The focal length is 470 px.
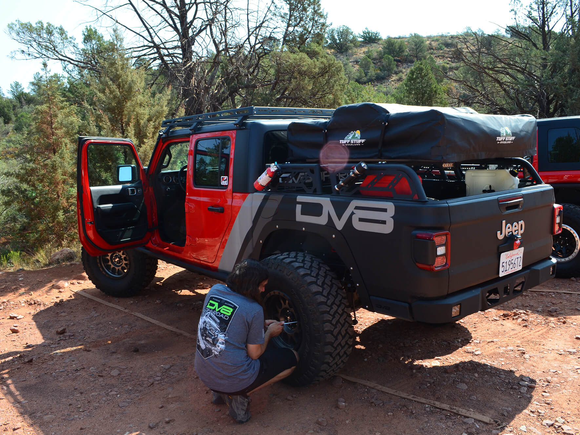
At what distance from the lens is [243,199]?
413 cm

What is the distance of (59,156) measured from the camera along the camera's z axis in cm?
960

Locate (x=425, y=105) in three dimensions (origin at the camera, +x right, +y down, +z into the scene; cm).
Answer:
(605, -502, 2078)

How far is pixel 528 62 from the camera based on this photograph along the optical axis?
14.0 metres

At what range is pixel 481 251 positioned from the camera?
125 inches

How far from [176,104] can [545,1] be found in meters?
12.7

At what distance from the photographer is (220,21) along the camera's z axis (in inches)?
567

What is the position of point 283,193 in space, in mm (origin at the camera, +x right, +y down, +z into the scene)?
(-53, -196, 3755)

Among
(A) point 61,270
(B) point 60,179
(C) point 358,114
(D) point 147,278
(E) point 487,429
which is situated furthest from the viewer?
(B) point 60,179

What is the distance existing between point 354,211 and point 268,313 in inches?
43.9

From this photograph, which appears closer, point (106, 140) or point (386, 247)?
point (386, 247)

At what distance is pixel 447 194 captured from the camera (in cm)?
458

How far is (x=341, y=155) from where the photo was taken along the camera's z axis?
3614 millimetres

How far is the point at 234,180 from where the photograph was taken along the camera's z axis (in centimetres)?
422

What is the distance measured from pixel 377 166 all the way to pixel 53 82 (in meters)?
9.24

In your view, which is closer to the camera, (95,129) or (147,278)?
(147,278)

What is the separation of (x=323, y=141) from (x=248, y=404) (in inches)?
79.8

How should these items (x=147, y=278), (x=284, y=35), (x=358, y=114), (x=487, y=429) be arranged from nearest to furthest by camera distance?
(x=487, y=429), (x=358, y=114), (x=147, y=278), (x=284, y=35)

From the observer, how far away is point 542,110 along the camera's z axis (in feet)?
43.7

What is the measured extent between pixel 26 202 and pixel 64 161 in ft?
3.72

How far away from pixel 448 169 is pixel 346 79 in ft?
40.6

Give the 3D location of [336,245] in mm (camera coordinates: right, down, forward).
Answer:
(335, 199, 3367)

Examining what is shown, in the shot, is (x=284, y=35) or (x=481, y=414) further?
(x=284, y=35)
